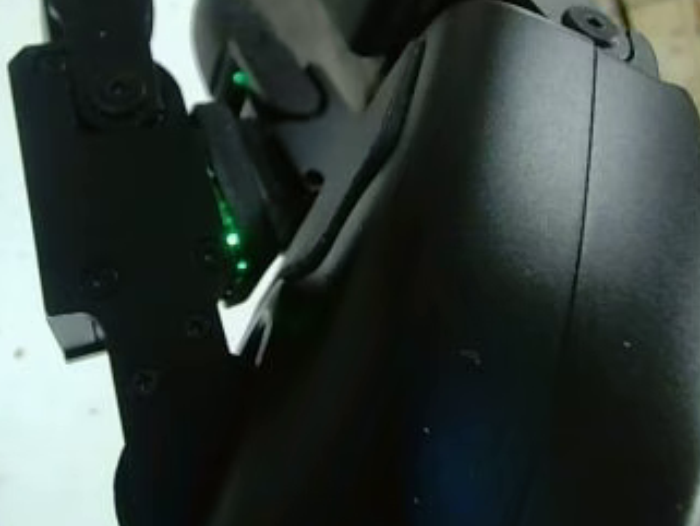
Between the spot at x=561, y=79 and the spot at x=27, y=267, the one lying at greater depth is the spot at x=27, y=267.
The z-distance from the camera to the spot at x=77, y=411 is 28.7 cm.
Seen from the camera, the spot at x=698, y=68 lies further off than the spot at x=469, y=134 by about 291.9 cm.
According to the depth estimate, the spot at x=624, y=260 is 6.7 cm from the camera.
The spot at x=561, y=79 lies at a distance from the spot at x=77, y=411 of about 27.0 cm.
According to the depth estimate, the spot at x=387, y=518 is 5.7 cm from the camera.
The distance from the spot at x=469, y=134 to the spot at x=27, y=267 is 25.4 cm.
